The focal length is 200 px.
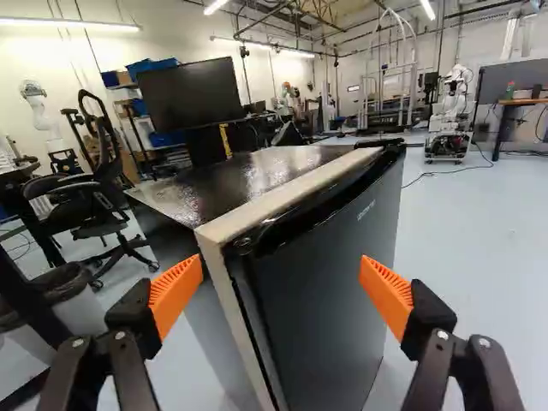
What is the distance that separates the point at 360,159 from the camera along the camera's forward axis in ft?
1.224

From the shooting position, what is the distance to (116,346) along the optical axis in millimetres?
96

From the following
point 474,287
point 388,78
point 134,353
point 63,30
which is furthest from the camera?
point 388,78

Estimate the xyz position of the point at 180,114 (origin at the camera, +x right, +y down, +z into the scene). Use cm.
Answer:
(-175.7, -172.2, 347.3)

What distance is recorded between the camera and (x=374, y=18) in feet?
21.013

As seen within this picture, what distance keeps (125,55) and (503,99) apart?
21.432 feet

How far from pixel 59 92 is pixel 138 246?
13.056ft

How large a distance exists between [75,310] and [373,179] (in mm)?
1314

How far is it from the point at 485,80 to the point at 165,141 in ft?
17.796

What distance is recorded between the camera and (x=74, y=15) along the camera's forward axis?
3.336 m

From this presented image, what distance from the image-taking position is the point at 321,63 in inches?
301.49

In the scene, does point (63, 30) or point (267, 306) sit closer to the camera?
point (267, 306)

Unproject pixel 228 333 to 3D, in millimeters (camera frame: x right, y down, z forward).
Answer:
(-80, 175, 300)

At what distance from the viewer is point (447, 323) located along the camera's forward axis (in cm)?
10.9

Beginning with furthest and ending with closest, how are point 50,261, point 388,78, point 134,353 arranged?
point 388,78, point 50,261, point 134,353

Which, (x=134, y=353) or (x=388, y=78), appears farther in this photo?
(x=388, y=78)

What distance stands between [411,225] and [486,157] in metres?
2.308

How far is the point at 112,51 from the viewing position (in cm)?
389.0

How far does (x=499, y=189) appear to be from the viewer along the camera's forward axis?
1904mm

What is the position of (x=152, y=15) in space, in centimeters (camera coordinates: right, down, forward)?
(-280.4, -429.6, 423.1)

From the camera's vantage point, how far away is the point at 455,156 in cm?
267.7

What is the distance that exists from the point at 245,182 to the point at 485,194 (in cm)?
246.6

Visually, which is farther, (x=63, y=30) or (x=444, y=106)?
(x=63, y=30)
